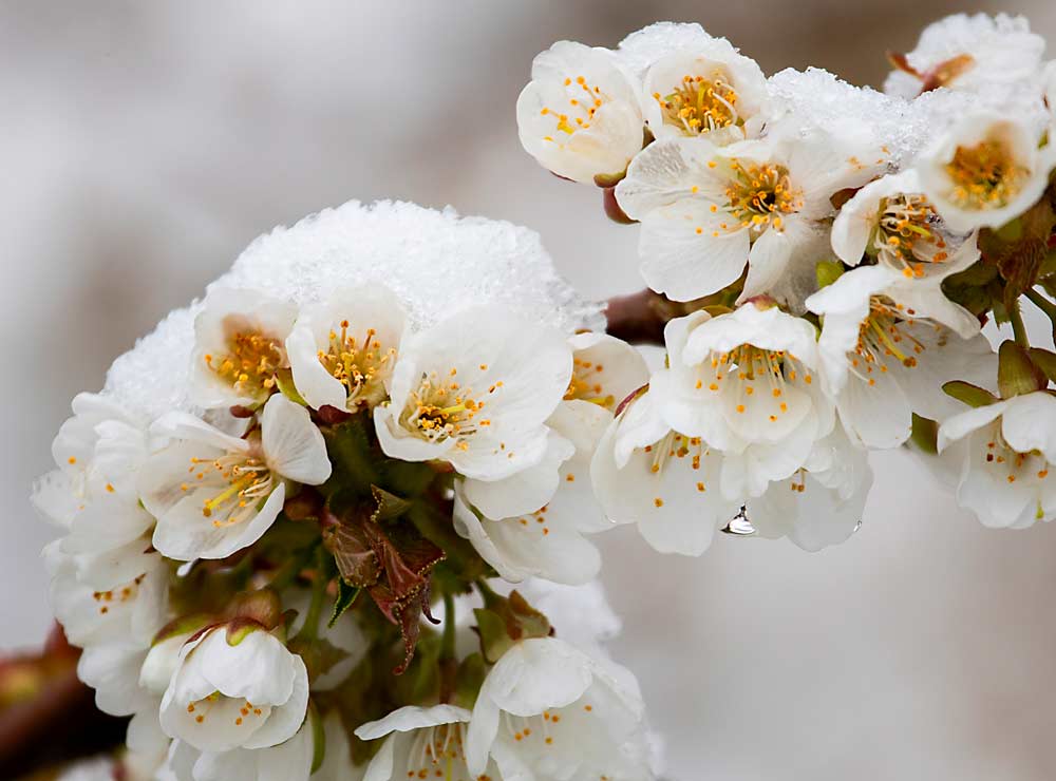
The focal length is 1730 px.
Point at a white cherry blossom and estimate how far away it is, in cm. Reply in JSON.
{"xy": [734, 206], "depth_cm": 19.8}
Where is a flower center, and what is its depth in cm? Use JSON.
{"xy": [447, 408], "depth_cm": 20.3}
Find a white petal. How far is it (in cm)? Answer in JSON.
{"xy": [294, 442], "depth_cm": 19.8}
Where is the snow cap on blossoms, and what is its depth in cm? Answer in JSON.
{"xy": [353, 260], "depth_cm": 21.0}
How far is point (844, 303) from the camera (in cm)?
18.5
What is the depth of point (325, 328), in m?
0.199
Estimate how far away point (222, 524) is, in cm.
20.3
